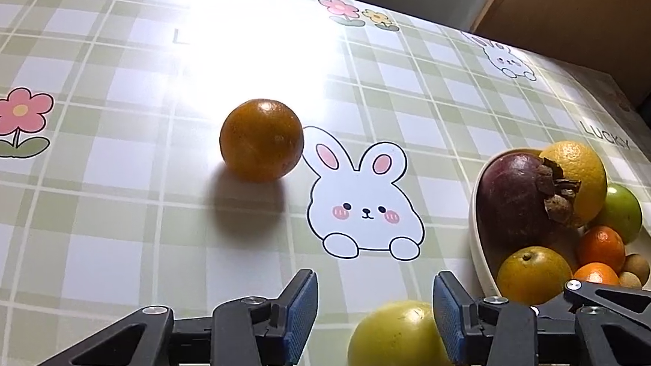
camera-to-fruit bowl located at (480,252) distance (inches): 8.9
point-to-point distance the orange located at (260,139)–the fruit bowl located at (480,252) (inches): 4.9
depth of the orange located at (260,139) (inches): 8.2
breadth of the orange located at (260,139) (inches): 1.7
